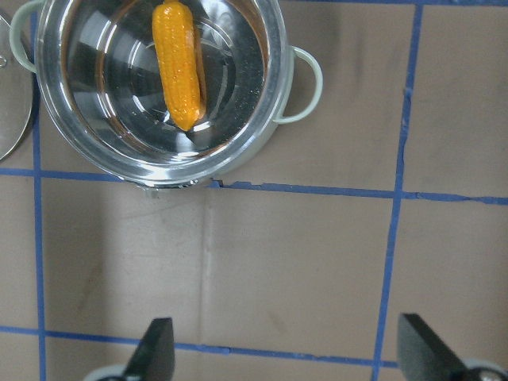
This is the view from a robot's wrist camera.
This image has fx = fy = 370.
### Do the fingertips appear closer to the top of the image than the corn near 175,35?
No.

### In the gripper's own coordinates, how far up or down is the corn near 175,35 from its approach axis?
It's 7.8 in up in the gripper's frame.

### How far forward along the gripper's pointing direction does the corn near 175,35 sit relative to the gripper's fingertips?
It's 9.3 in.

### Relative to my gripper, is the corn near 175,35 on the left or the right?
Pretty sure it's left.

